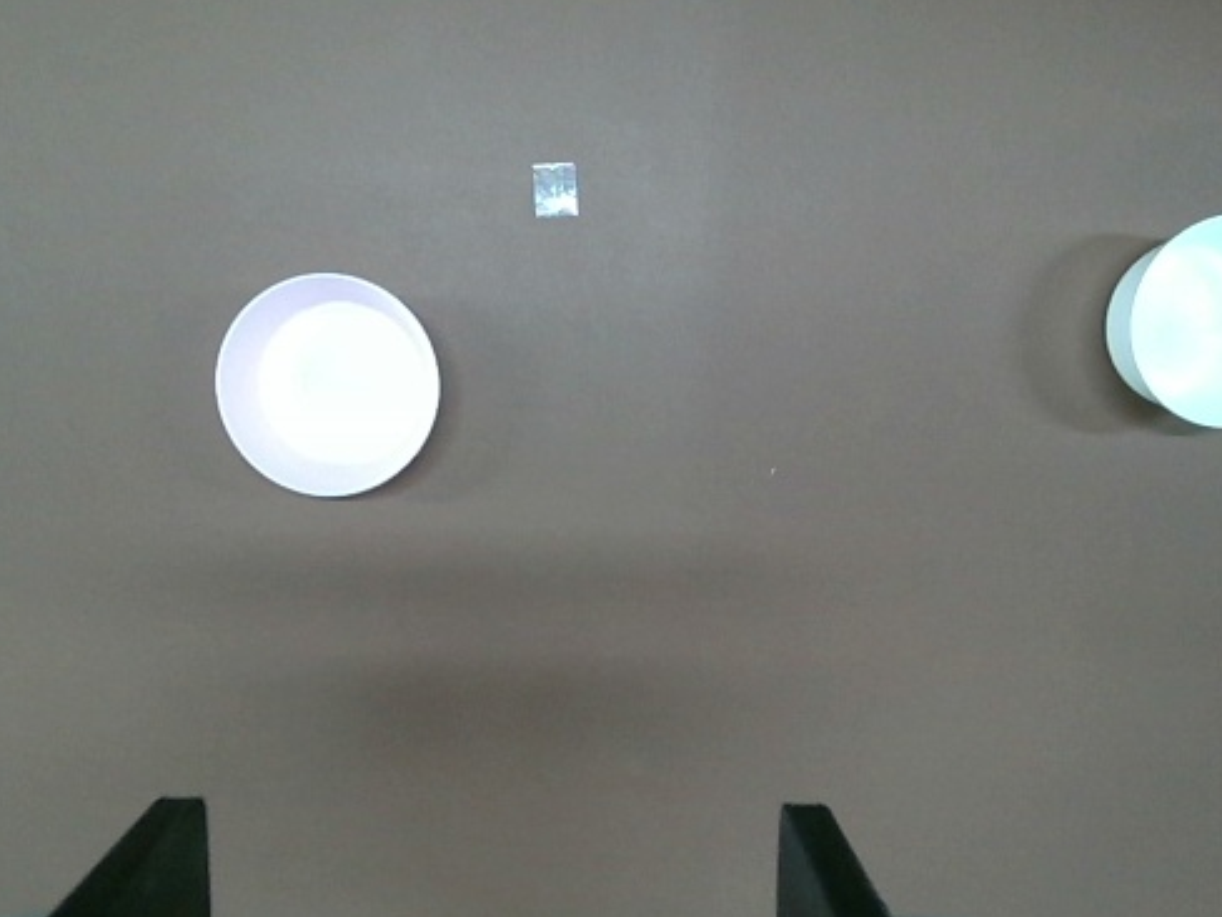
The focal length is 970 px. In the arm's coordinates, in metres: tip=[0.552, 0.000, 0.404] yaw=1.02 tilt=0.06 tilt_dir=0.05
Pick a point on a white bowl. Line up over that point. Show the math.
White bowl: pixel (326, 359)
Spot straight below the gripper: (519, 468)
Gap right in the picture ≈ -0.110 m
Gap up in the picture ≈ 0.066 m
Picture right, in the arm's axes = (cos(yaw), sin(yaw)) = (cos(1.02), sin(1.02)) = (0.523, 0.852)
Picture up, in the arm's axes = (-sin(yaw), cos(yaw)) = (-0.852, 0.523)
Move = gap right × picture right + gap up × picture up = -0.110 × (0.523, 0.852) + 0.066 × (-0.852, 0.523) = (-0.114, -0.059) m
Target = tip + move = (0.552, 0.000) + (-0.114, -0.059) = (0.438, -0.059) m
Length of the move = √((-0.114)² + (-0.059)²) = 0.128 m
Already lined up (within 0.02 m)? 0.128 ≥ 0.02, so no
